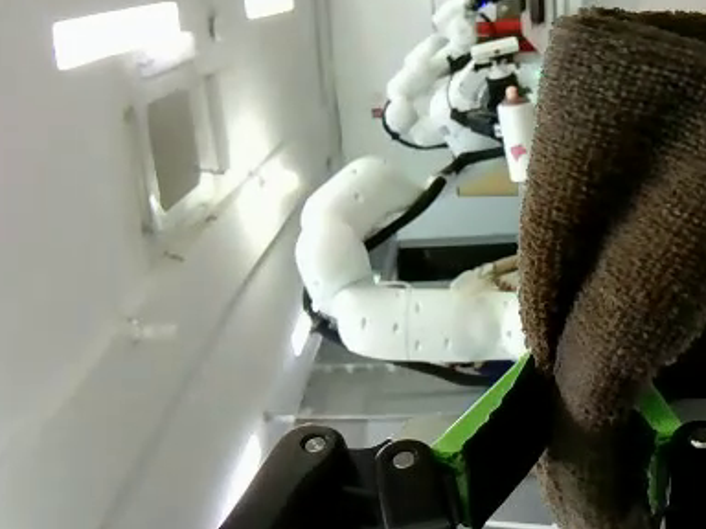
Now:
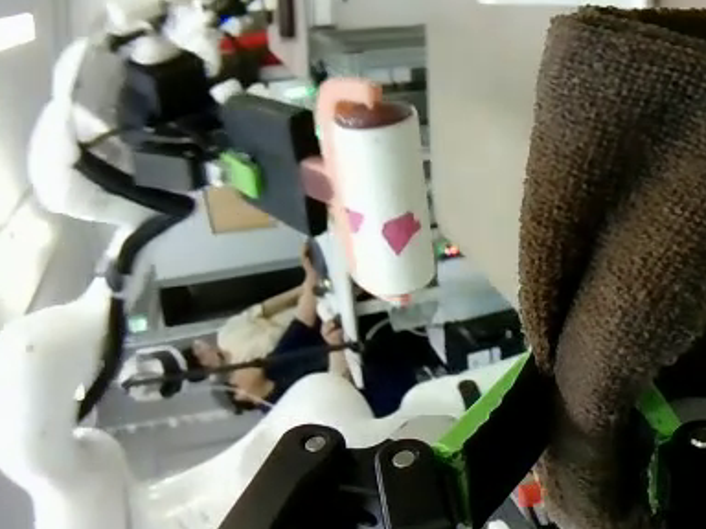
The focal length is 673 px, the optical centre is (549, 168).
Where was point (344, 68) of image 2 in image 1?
hidden
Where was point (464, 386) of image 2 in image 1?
hidden
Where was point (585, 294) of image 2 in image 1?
on the gripper
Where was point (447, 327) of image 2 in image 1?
hidden
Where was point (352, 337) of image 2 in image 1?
hidden
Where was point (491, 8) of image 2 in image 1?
out of view
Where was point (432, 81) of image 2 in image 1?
hidden
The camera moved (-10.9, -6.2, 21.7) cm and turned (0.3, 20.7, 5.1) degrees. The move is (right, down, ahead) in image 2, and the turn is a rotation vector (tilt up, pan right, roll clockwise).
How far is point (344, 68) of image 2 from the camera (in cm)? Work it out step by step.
In image 1: hidden, so can't triangulate
Estimated depth ≈ 207.5 cm
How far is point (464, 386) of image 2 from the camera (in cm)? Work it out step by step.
In image 1: hidden, so can't triangulate
Estimated depth ≈ 75.3 cm
